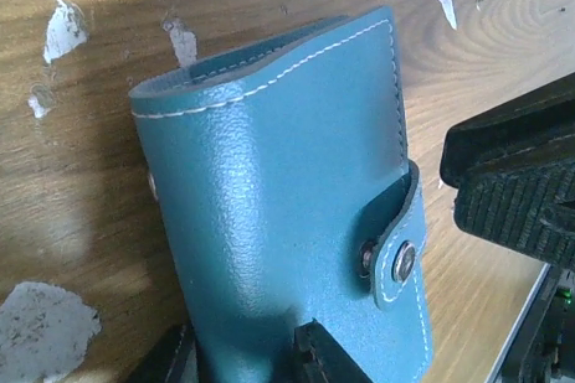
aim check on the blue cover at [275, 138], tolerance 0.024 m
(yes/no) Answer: no
